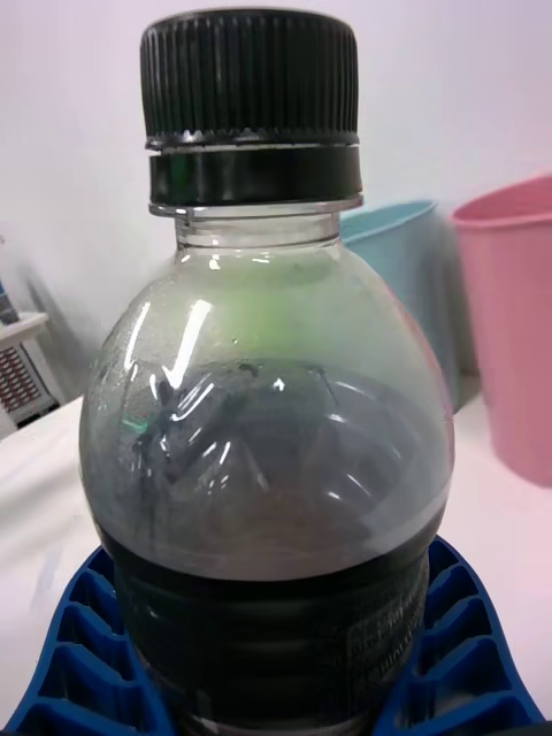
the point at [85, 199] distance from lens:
1.17 m
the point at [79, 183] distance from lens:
1.14 m
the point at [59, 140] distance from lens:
1.11 m
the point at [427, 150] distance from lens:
0.48 m
